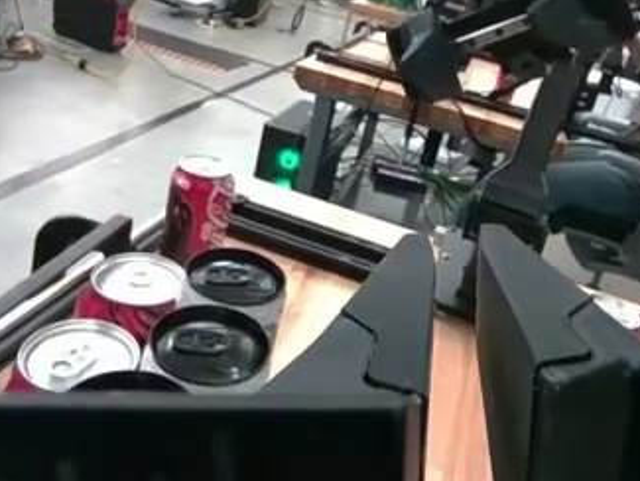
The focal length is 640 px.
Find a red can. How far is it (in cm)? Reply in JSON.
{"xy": [201, 184], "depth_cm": 64.2}
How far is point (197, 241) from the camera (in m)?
0.659
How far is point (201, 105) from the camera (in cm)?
393.4
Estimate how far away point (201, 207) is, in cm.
64.6
